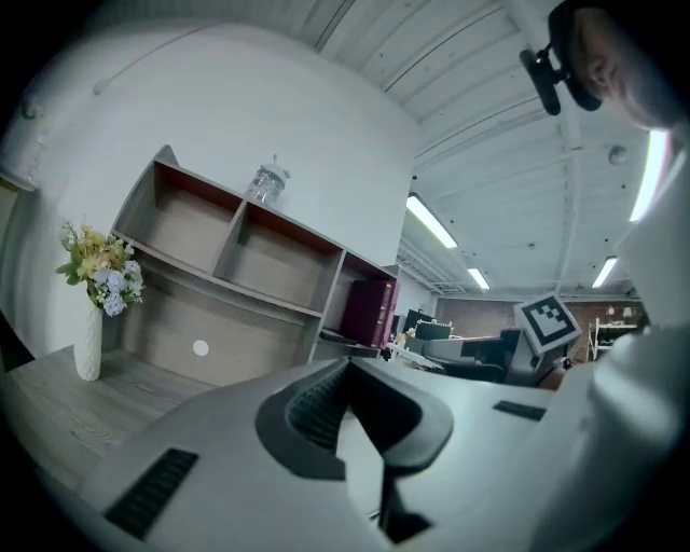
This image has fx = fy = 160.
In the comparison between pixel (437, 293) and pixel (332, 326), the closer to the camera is pixel (332, 326).
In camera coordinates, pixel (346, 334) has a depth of 58.4 centimeters.
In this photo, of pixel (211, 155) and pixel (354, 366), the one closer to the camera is pixel (354, 366).
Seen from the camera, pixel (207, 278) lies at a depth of 30.4 centimeters.
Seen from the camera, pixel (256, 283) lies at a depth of 48.2 centimeters.
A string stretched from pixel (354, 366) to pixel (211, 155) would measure 73.0 centimeters.
